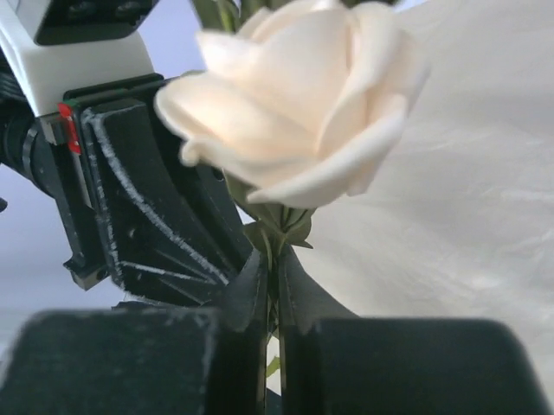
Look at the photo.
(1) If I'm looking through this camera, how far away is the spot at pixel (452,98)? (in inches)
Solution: 14.7 inches from the camera.
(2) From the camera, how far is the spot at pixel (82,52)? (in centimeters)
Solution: Maybe 13.7 centimeters.
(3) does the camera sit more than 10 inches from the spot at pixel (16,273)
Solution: yep
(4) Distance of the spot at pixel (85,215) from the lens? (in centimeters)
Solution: The depth is 16.1 centimeters.
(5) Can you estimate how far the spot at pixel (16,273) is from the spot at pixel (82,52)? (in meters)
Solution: The distance is about 0.697 meters.
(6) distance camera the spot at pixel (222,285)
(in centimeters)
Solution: The camera is 15.5 centimeters from the spot at pixel (222,285).
